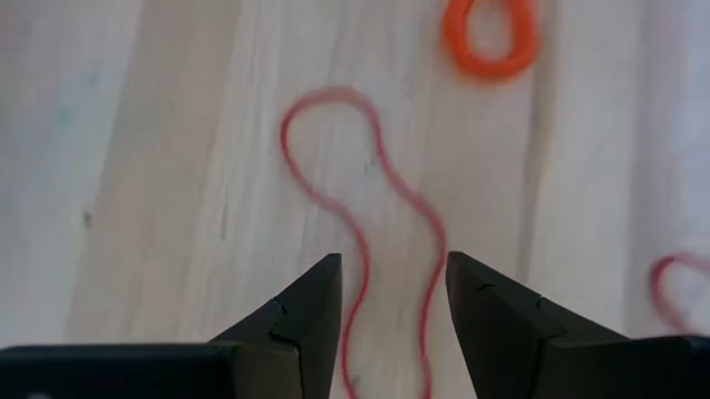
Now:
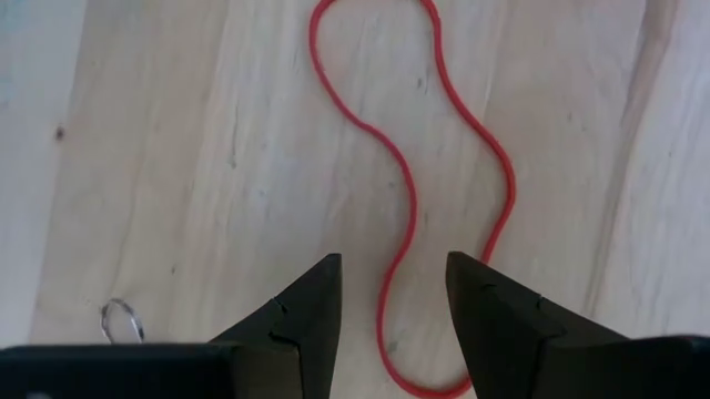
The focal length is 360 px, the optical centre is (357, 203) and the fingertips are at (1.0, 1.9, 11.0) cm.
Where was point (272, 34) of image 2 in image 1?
[253, 138]
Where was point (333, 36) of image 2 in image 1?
[299, 137]
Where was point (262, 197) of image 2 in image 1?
[246, 261]
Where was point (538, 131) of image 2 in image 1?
[461, 198]
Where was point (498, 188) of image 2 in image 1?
[433, 245]
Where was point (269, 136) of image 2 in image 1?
[251, 214]
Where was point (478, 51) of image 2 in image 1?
[410, 142]
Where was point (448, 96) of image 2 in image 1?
[390, 176]
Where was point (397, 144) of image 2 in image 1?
[353, 212]
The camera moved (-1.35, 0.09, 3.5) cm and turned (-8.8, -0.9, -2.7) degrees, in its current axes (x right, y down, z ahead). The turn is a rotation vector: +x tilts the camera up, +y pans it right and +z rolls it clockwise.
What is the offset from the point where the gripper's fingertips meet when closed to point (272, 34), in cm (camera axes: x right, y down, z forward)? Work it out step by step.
Same point in image 1: (253, 138)
Lens distortion: small
Without the rotation = (253, 138) rotated by (8.8, 0.9, 2.7) degrees = (260, 74)
Shift in y = 74 - 34 = 40 px
Pixels from centre = 74 - 203 = -129 px
Depth = (focal length * move down - pixels from centre * move ahead) / shift = (360 * 0.09 - (-129) * 3.5) / 40 = (32.4 - (-451.5)) / 40 = 483.9 / 40 = 12.1 cm
Right of the camera = (x - centre x) * depth / focal length = (272 - 357) * 12.1 / 360 = -2.9 cm
Down from the camera = (y - centre y) * depth / focal length = (34 - 203) * 12.1 / 360 = -5.7 cm
From the fingertips = (right, down, depth) - fingertips = (-2.9, -5.7, 12.1) - (1.0, 1.9, 11.0) = (-3.9, -7.6, 1.1) cm
Between the fingers? no
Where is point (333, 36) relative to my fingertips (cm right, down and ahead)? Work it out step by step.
Same point in image 1: (299, 137)
Lens distortion: small
Without the rotation = (299, 137) rotated by (8.8, 0.9, 2.7) degrees = (307, 75)
Shift in y = 75 - 36 = 39 px
Pixels from centre = 75 - 203 = -128 px
Depth = (focal length * move down - pixels from centre * move ahead) / shift = (360 * 0.09 - (-128) * 3.5) / 39 = (32.4 - (-448)) / 39 = 480.4 / 39 = 12.3 cm
Right of the camera = (x - centre x) * depth / focal length = (333 - 357) * 12.3 / 360 = -0.8 cm
Down from the camera = (y - centre y) * depth / focal length = (36 - 203) * 12.3 / 360 = -5.7 cm
From the fingertips = (right, down, depth) - fingertips = (-0.8, -5.7, 12.3) - (1.0, 1.9, 11.0) = (-1.8, -7.6, 1.3) cm
Between the fingers? no
